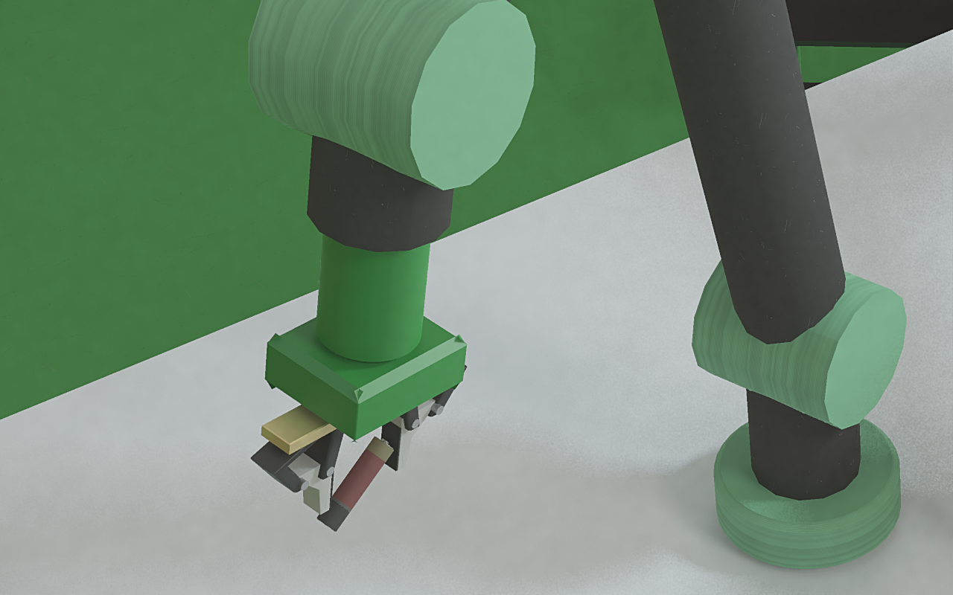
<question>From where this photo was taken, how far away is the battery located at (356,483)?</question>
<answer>roughly 1.3 m</answer>
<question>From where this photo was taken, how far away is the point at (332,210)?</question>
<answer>roughly 1.2 m</answer>
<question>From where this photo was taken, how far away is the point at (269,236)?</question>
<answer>roughly 3.5 m</answer>
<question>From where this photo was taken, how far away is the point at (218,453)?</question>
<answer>roughly 1.8 m</answer>
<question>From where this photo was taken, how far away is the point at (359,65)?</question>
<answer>roughly 1.2 m</answer>
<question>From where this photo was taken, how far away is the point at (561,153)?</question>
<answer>roughly 3.5 m</answer>
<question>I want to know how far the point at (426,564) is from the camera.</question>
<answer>roughly 1.7 m</answer>
